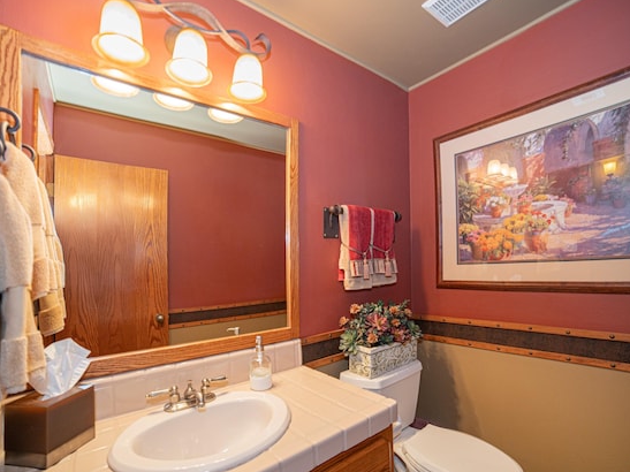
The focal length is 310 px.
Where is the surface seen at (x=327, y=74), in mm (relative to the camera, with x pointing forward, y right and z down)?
(1599, 64, -822)

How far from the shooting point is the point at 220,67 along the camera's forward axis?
1.23m

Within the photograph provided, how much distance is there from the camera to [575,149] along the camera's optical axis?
138cm

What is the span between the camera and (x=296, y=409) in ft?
3.21

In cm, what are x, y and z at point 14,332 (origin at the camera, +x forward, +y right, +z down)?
(50, -49, 16)

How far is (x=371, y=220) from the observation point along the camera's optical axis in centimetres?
162

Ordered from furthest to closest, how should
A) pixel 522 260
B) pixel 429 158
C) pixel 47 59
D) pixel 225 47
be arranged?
pixel 429 158 → pixel 522 260 → pixel 225 47 → pixel 47 59

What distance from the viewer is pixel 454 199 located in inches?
70.2

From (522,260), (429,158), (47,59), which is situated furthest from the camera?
(429,158)

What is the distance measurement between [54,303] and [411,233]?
178cm

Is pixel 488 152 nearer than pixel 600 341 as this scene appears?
No

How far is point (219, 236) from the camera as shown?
50.3 inches

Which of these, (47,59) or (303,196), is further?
(303,196)

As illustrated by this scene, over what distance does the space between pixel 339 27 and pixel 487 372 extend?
186 cm

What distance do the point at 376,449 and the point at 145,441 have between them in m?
0.67

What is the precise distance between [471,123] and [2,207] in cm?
193

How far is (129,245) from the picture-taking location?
1050 millimetres

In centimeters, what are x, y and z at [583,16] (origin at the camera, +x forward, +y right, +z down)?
(137, 115, -94)

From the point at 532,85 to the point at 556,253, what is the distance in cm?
81

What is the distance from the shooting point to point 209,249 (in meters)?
1.25

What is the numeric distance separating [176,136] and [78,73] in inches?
12.7

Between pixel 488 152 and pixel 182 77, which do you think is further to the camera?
pixel 488 152

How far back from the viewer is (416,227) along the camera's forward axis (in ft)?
6.49
